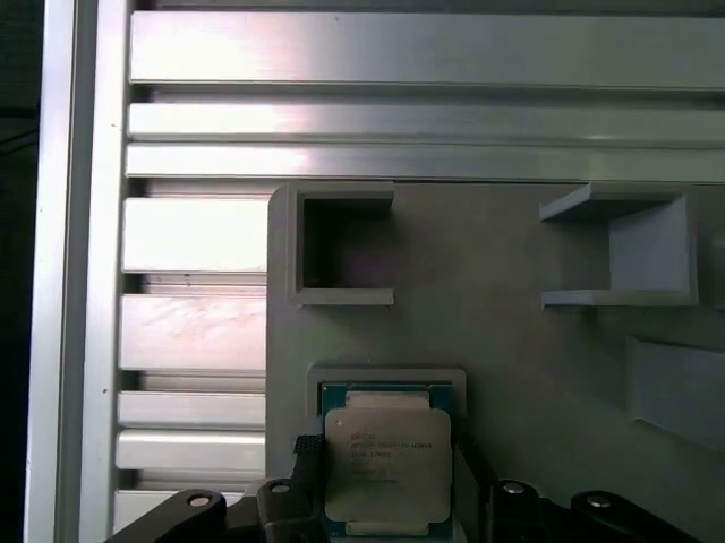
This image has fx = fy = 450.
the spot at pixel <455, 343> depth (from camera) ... 17.6 cm.
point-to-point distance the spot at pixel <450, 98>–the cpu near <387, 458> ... 14.4 cm.
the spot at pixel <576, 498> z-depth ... 10.7 cm.
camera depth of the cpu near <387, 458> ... 15.0 cm.
